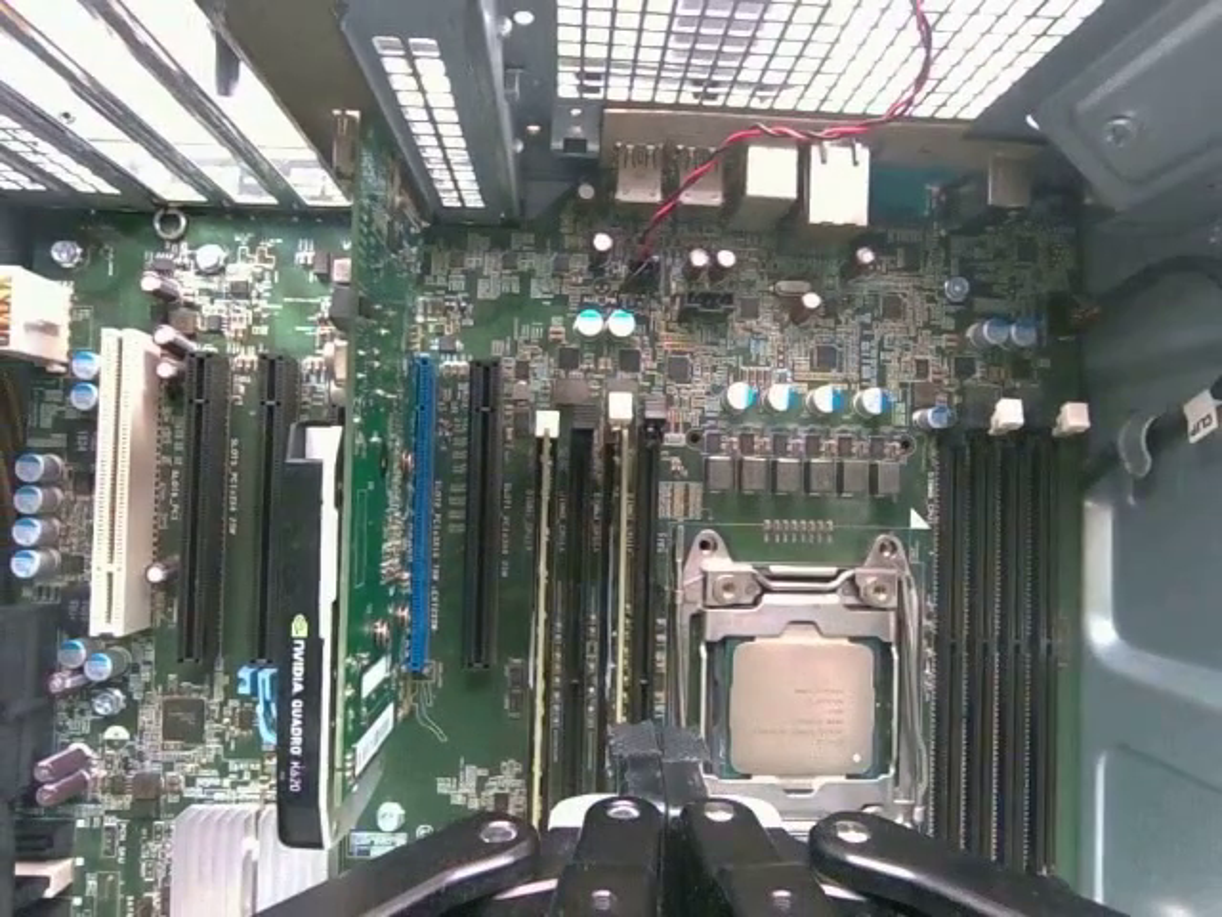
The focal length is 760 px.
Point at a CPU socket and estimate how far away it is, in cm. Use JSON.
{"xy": [800, 705], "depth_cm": 22.4}
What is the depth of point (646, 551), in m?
0.228
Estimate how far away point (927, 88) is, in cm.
18.6
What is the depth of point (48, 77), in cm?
15.5
